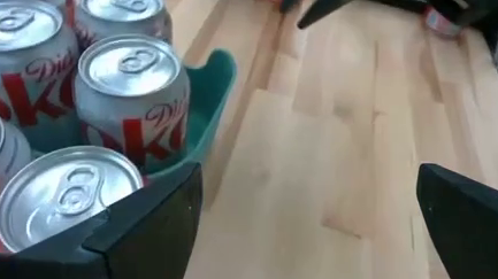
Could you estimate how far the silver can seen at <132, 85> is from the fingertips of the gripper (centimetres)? Approx. 13.0 cm.
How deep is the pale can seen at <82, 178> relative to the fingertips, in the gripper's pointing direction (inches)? Approx. 1.7 in.
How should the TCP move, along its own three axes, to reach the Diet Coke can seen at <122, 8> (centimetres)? 11.3 cm to the left, 3.8 cm up, 15.6 cm forward.
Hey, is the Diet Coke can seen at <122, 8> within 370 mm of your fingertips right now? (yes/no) Yes.
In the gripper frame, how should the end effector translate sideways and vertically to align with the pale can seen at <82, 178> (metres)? 0.094 m to the left, 0.024 m down.
